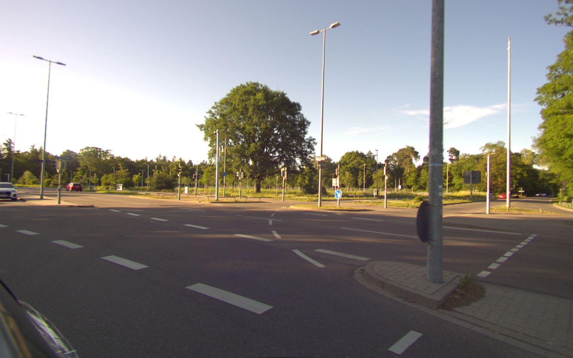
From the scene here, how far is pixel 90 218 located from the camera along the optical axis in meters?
13.0

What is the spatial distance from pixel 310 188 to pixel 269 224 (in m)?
43.1

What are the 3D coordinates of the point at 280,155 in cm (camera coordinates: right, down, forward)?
(-31, -412, 5531)

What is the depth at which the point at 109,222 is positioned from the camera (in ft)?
37.6

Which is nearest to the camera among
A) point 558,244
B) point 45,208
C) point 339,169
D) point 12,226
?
point 558,244

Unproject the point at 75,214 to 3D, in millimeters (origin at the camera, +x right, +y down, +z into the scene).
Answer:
(-10202, 1735, 14702)

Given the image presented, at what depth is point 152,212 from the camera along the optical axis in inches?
621

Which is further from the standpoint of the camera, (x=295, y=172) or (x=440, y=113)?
(x=295, y=172)

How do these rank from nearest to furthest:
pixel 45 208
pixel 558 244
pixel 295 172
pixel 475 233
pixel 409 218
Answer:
pixel 558 244, pixel 475 233, pixel 409 218, pixel 45 208, pixel 295 172

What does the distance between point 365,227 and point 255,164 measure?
131ft

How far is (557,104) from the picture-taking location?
3469cm

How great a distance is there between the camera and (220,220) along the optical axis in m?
12.2

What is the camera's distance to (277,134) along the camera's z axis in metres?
50.5

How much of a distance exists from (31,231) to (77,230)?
4.75ft

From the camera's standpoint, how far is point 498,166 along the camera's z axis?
77080mm

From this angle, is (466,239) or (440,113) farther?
(466,239)

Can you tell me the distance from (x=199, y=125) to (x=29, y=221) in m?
44.9

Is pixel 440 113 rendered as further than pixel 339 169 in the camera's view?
No

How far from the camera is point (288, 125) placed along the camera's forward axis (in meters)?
48.9

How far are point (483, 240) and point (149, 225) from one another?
34.7ft

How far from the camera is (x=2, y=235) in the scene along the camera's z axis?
8.51 m

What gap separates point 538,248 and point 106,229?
1215 cm

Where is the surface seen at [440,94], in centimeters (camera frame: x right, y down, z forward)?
(222, -114, 418)
